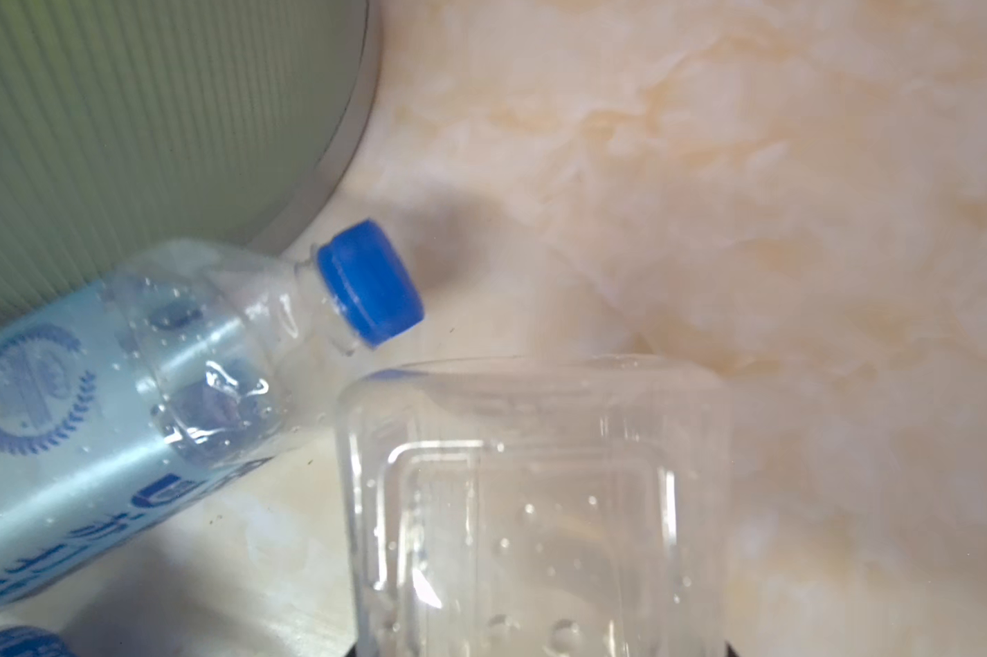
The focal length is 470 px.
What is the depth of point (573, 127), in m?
0.178
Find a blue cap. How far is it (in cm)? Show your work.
Position in the image: (360, 267)
Opposite edges: (337, 301), (402, 264)
Size in the image = √((402 - 337)² + (301 - 264)²) = 75 px
Real size ≈ 2.1 cm
Distance = focal length × real size / size in the image = 470 × 2.1 / 75 = 13.2 cm
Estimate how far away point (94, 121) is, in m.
0.100
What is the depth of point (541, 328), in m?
0.171
